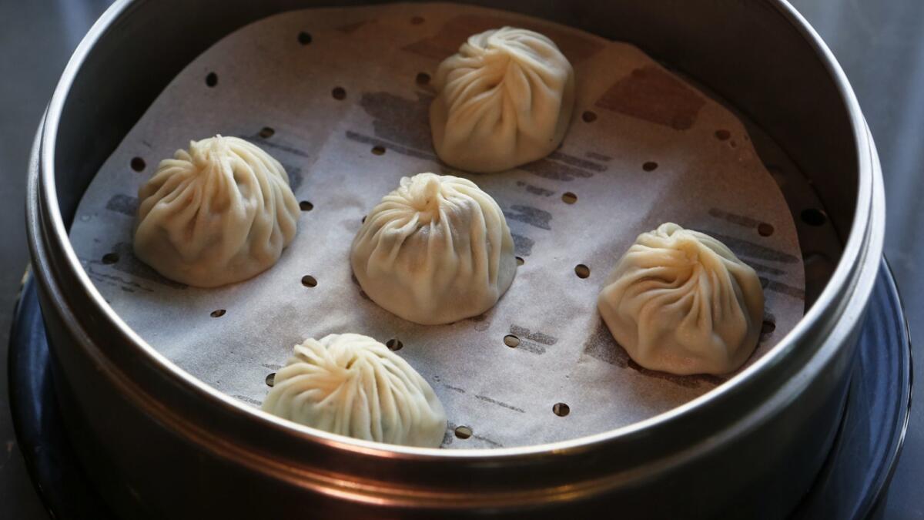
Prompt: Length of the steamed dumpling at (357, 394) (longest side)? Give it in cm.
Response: 4.5 centimetres

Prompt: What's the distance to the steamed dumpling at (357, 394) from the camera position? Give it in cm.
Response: 42.8 centimetres

